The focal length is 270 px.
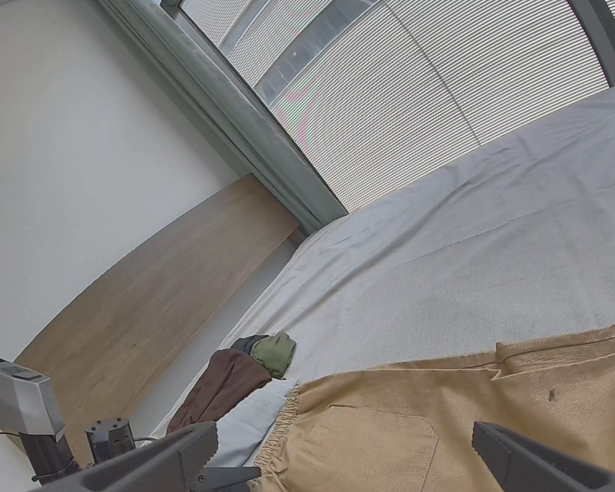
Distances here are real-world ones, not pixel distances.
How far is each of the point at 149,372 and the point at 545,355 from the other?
1.033 meters

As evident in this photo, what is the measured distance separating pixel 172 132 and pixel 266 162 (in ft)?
1.759

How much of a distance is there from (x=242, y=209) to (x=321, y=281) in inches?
28.81

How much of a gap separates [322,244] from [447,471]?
1.015 metres

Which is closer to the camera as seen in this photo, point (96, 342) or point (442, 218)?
point (442, 218)

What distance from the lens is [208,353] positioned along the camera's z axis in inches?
38.12

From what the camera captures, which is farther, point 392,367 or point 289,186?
point 289,186

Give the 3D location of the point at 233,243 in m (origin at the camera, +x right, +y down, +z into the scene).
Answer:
(-0.334, -0.016, 1.238)

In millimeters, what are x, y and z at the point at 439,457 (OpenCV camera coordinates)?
(104, 169, 163)

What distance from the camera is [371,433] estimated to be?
0.220 metres

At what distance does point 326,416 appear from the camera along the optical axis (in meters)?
0.271

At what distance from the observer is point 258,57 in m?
1.285

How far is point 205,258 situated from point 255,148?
594 mm

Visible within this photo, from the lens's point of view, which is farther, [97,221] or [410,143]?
[410,143]

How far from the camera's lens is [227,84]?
4.058ft

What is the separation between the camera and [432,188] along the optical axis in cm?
81.2

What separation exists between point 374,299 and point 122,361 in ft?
2.756

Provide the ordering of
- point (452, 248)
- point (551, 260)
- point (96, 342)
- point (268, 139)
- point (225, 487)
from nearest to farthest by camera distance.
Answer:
point (225, 487), point (551, 260), point (452, 248), point (96, 342), point (268, 139)

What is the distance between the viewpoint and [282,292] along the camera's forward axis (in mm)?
947

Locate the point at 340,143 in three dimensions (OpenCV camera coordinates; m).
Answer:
(0.151, -0.497, 1.294)

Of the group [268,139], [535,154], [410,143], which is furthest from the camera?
[268,139]

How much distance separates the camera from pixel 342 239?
3.342 feet

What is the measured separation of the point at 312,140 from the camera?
1.360m
